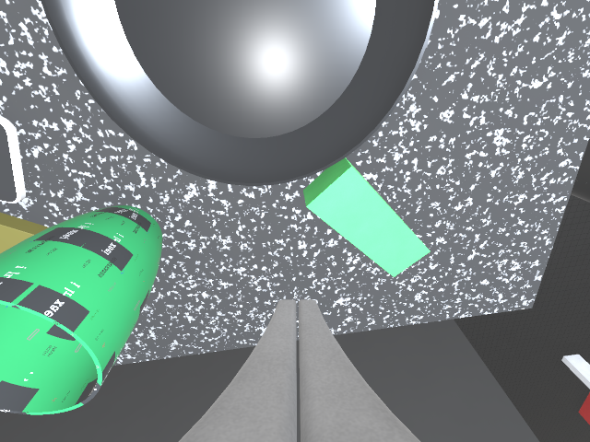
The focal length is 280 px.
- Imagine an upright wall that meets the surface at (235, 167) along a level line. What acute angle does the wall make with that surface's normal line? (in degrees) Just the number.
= 32
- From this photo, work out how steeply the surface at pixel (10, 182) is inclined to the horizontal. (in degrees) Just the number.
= 2
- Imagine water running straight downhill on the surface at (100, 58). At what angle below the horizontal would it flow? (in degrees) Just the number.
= 31
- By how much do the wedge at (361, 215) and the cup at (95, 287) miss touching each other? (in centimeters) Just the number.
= 12
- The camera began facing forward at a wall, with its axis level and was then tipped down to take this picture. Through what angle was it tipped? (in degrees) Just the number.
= 62
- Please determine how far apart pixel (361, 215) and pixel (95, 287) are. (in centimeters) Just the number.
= 19
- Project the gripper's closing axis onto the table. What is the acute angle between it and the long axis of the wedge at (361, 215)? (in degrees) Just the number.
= 46
